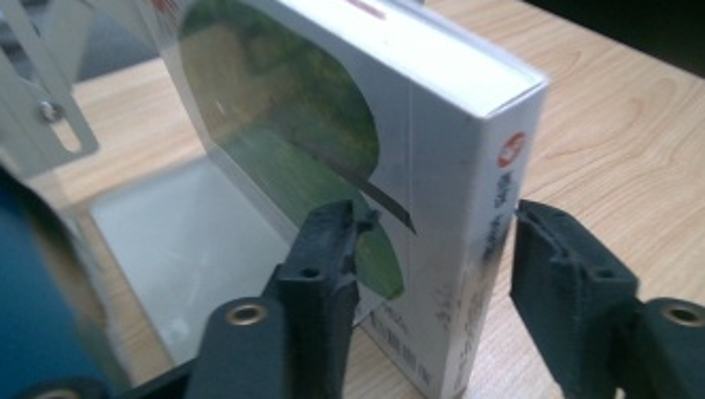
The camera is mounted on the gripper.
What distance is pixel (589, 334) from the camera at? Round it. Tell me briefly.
Pixel (589, 334) sits 0.07 m from the camera.
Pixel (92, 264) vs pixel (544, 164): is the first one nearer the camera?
yes
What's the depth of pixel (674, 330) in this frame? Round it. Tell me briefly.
Measured from the camera, pixel (674, 330) is 0.06 m away.
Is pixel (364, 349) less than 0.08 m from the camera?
no
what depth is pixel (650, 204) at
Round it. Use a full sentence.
The distance between the camera and pixel (650, 204) comes out to 0.23 m.
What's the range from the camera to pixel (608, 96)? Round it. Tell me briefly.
In camera coordinates, pixel (608, 96) has a depth of 0.30 m.
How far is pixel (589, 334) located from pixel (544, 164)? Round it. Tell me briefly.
The distance of pixel (589, 334) from pixel (544, 164) is about 0.20 m.
